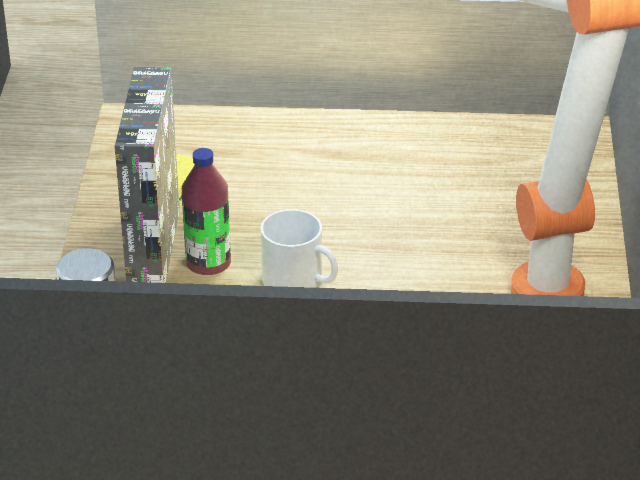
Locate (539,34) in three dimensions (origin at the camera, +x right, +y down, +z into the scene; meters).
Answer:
(0.364, -0.341, 3.094)

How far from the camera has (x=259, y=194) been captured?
2.934 metres

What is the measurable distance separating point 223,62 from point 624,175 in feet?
2.386

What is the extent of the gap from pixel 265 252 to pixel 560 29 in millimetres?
710

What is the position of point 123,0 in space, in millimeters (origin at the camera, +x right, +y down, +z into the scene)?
(-326, -397, 3098)

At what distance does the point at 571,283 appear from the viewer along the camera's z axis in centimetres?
270.0

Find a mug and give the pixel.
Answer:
(294, 250)

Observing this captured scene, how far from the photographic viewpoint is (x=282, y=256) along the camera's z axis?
2.689 meters

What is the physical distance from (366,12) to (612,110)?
43.5cm

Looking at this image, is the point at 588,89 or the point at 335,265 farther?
the point at 335,265

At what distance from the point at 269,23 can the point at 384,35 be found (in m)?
0.193

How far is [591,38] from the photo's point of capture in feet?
7.606

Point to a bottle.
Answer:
[206, 216]

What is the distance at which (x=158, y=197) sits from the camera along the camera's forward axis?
2.650 meters

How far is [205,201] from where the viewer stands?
269.1 cm

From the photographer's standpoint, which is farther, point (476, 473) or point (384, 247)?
point (384, 247)

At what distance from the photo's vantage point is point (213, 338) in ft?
7.097

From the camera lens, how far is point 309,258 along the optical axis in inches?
106.28

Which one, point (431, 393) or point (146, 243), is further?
point (146, 243)
